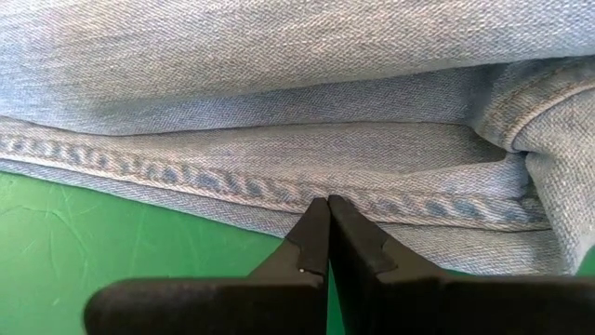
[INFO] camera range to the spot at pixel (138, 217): 10.6 cm
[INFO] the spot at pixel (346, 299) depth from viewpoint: 8.5 cm
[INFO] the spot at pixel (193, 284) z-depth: 3.5 cm
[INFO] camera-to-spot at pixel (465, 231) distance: 9.7 cm
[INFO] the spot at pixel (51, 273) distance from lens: 10.1 cm
